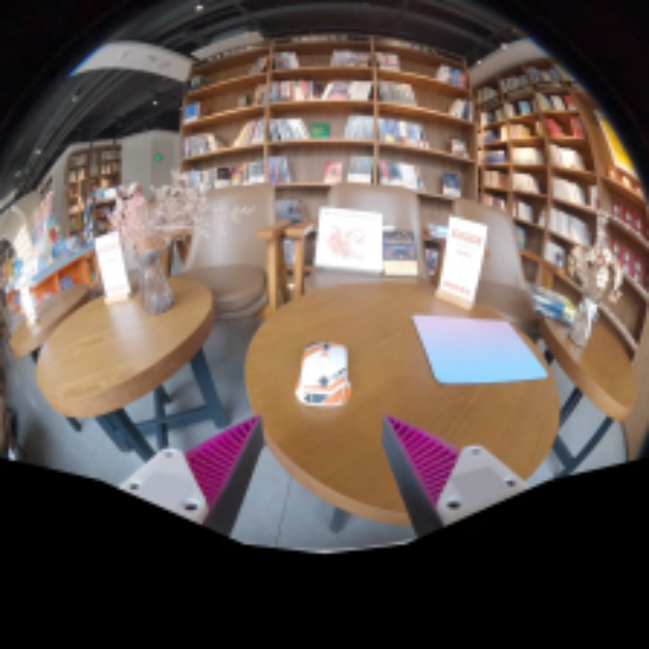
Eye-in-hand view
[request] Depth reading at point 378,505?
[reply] 0.19 m
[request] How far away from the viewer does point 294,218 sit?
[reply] 1.90 m
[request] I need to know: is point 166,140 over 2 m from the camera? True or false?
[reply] true
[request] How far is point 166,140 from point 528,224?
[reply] 7.49 m
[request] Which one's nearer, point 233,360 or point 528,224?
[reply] point 233,360
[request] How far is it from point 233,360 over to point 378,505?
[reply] 1.12 m
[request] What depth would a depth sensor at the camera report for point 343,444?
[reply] 0.26 m
